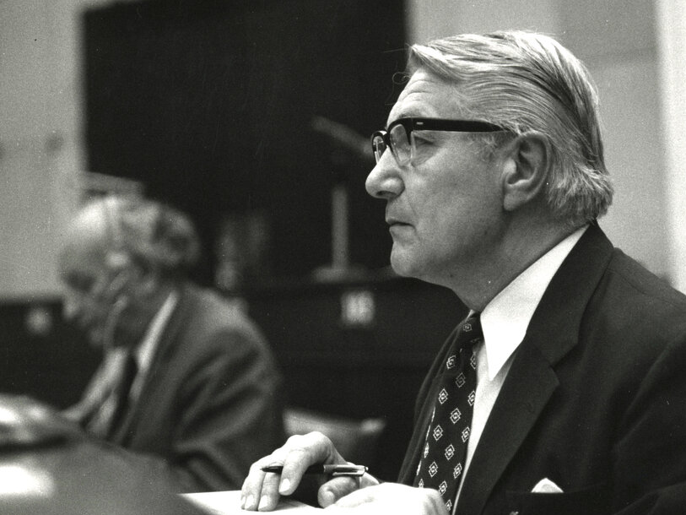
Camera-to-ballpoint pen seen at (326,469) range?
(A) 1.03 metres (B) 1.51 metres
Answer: B
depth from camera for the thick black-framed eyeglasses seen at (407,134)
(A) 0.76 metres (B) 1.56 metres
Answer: B
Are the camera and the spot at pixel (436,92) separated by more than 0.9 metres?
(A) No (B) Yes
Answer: B
